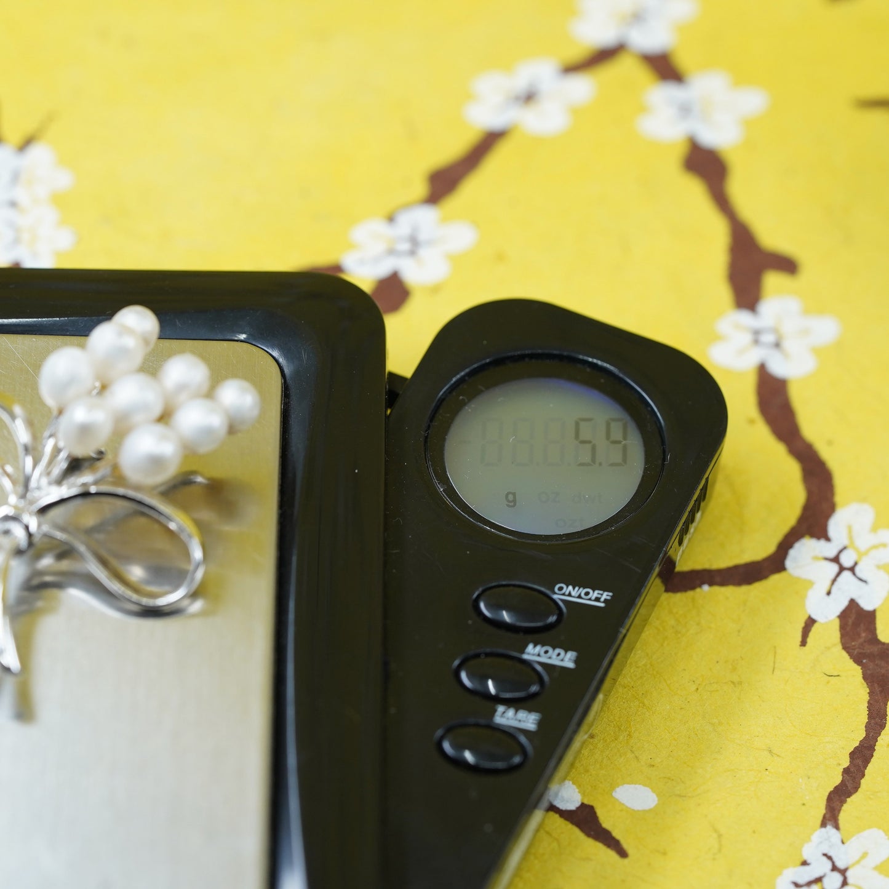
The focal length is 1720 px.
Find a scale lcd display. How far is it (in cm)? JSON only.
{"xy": [544, 455], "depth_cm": 18.1}
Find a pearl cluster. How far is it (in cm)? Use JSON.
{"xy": [141, 400], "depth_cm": 15.9}
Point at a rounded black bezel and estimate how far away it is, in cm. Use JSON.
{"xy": [557, 371], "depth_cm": 18.5}
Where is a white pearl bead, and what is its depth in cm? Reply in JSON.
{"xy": [149, 454], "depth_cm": 15.6}
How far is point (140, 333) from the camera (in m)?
0.164
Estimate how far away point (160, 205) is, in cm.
22.3
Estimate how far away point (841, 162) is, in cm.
23.0
